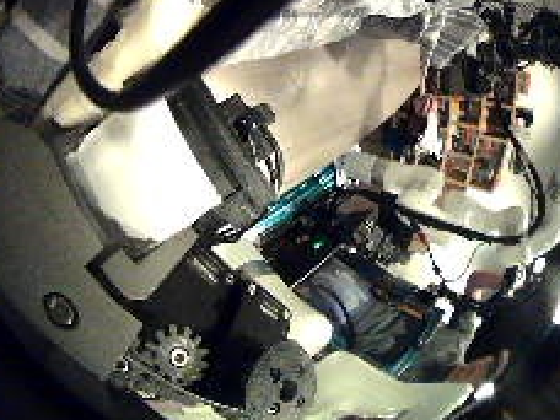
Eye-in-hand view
Compared with the spot at pixel 379,79, the spot at pixel 433,109 is farther from the lens by 83 cm.
The image puts the spot at pixel 293,33 at a depth of 20 cm.
Along the camera's viewing axis, the spot at pixel 310,121 is 34 cm out.
The spot at pixel 435,121 lies at roughly 128 cm from the camera.
A string stretched from the spot at pixel 310,121 to the spot at pixel 283,133 would measure 7 cm.
The distance from the spot at pixel 433,109 to the spot at pixel 435,121 is 12 cm.
The nearer to the camera, of the spot at pixel 254,55 and the spot at pixel 283,133, is the spot at pixel 254,55.
